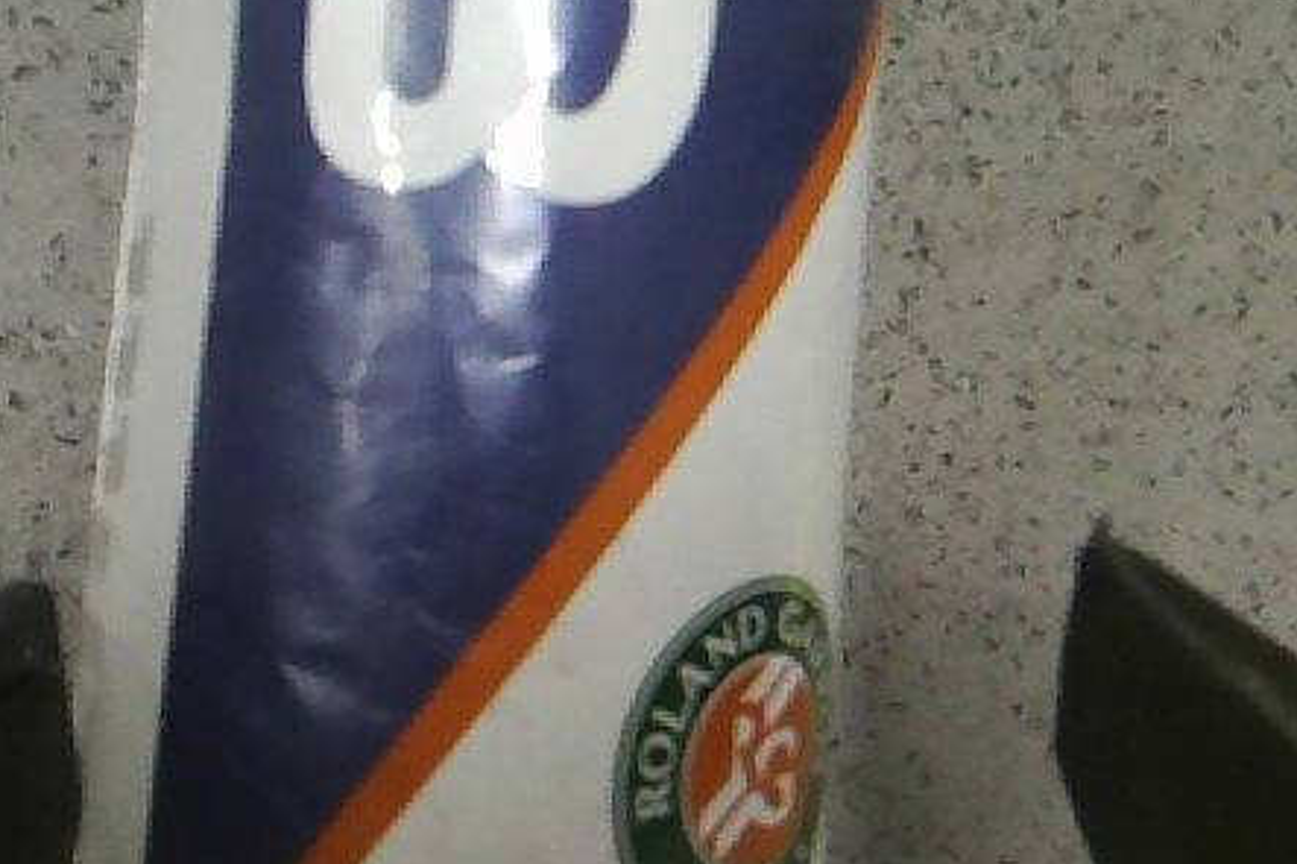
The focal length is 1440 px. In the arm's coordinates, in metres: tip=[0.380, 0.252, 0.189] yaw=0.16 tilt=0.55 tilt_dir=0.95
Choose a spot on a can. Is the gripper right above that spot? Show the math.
Can: at (455, 660)
Spot straight below the gripper: (578, 672)
Error right in the picture: about -0.017 m
Error up in the picture: about 0.008 m
Picture right, in the arm's axes = (cos(yaw), sin(yaw)) = (cos(0.16), sin(0.16)) = (0.987, 0.159)
Picture up, in the arm's axes = (-sin(yaw), cos(yaw)) = (-0.159, 0.987)
Move = error right * picture right + error up * picture up = -0.017 * (0.987, 0.159) + 0.008 * (-0.159, 0.987) = (-0.018, 0.005) m
Target = tip + move = (0.380, 0.252) + (-0.018, 0.005) = (0.362, 0.257) m
Length of the move = sqrt((-0.018)^2 + 0.005^2) = 0.019 m
Lined up (within 0.02 m)? 0.019 < 0.02, so yes
